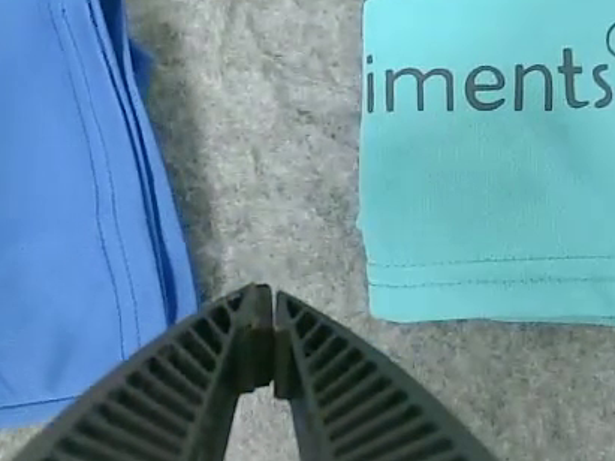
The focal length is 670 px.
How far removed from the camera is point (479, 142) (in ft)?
0.635

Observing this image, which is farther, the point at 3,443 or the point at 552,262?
the point at 3,443

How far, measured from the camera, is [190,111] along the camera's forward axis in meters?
0.257

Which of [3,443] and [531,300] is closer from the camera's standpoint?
[531,300]

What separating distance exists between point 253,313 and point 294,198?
130 mm

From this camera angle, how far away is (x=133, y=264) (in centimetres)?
23.8

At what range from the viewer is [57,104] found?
0.236 meters

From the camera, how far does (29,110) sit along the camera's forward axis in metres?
0.238

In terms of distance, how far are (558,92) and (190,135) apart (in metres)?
0.134

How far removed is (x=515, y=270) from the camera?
0.195 meters

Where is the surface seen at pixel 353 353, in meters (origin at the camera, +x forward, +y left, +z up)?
(0.113, -0.008, -0.020)

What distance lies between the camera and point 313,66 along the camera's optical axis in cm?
25.4

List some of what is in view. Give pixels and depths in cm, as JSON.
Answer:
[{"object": "teal shirt", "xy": [561, 133], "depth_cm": 19.2}]

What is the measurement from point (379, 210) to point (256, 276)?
7.1cm

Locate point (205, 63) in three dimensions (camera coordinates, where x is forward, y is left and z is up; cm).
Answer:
(25.7, 3.9, 6.4)

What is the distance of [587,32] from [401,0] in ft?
0.178

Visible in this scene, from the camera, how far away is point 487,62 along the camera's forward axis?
19.3cm
